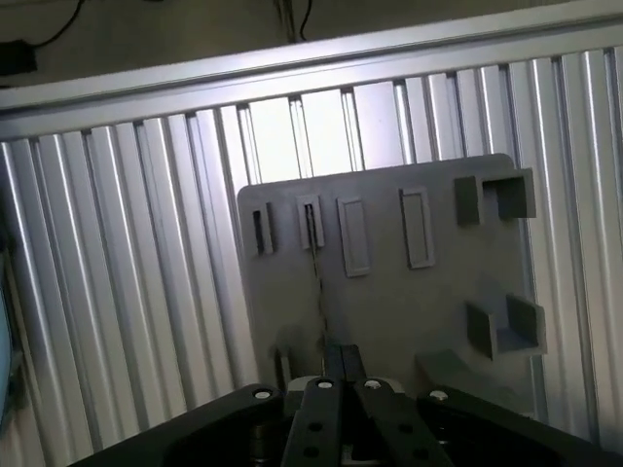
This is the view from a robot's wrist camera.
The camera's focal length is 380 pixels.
> Pick the nearer of the point at [32, 67] and the point at [492, 116].
A: the point at [32, 67]
B: the point at [492, 116]
B
> The point at [247, 181] — depth?
A: 25.8 inches
B: 11.5 inches
C: 17.2 inches
D: 38.7 inches
B
> I'd like the distance from the camera to the point at [269, 426].
A: 2.1 inches
B: 3.8 inches
B
> Can you tell how far the point at [414, 144] is from the camera?
A: 11.5 inches
B: 6.4 inches
A
> From this vantage point, how far off is the point at [358, 43]?
A: 11.2 inches
B: 5.9 inches
A
